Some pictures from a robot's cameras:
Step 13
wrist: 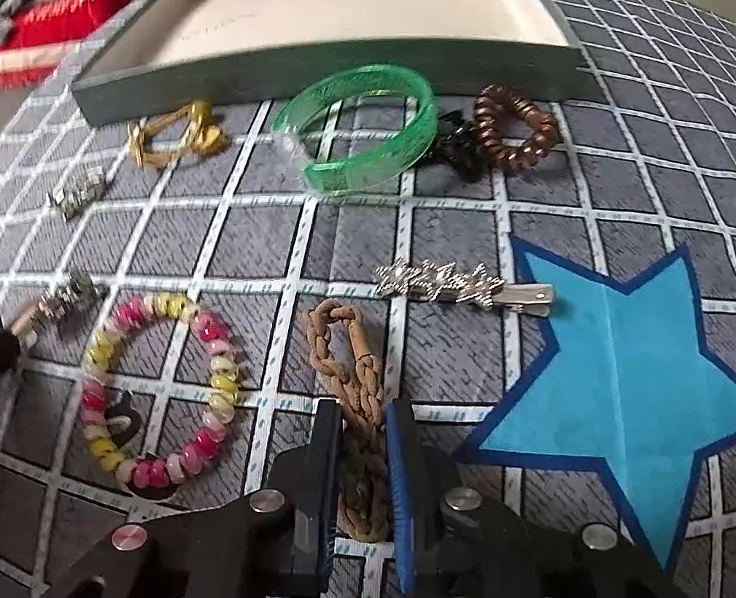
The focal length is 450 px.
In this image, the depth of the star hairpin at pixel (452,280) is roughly 0.153 metres.
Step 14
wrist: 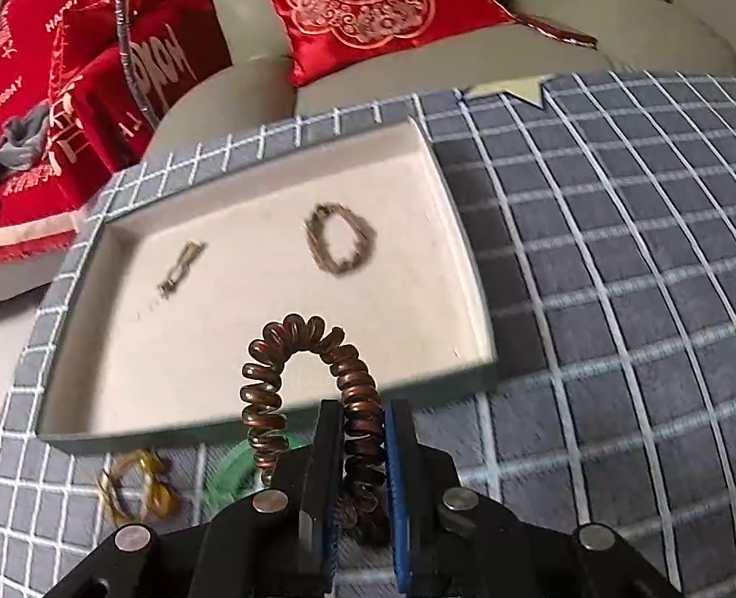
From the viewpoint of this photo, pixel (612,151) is 0.293 metres away.
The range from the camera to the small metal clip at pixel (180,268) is 0.330 metres.
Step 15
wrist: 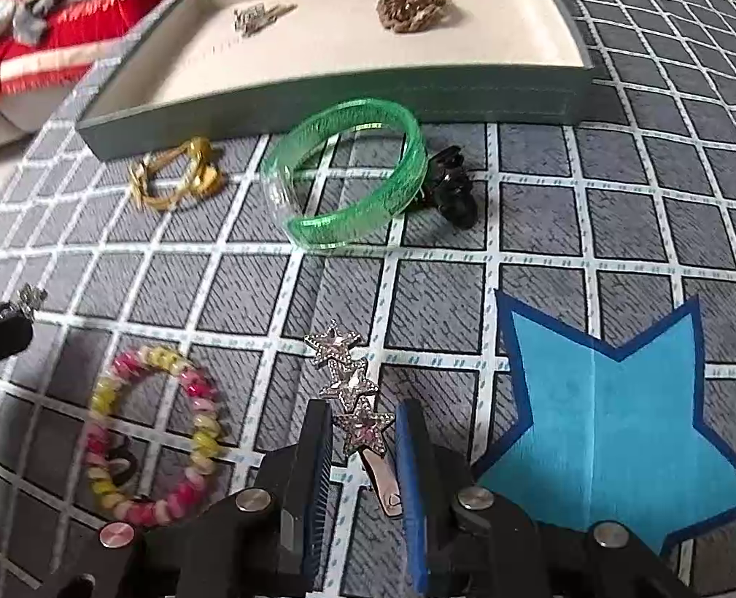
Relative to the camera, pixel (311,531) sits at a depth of 0.069 metres.
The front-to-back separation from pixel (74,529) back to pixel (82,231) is 0.082 metres.
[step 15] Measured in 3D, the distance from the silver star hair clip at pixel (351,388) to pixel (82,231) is 0.193 metres.
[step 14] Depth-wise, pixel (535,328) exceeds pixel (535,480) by 0.046 metres.
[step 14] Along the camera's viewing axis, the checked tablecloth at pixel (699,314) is 0.203 metres out.
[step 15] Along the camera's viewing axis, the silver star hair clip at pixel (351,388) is 0.135 metres out.
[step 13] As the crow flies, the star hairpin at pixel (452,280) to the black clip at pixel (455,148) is 0.063 metres.
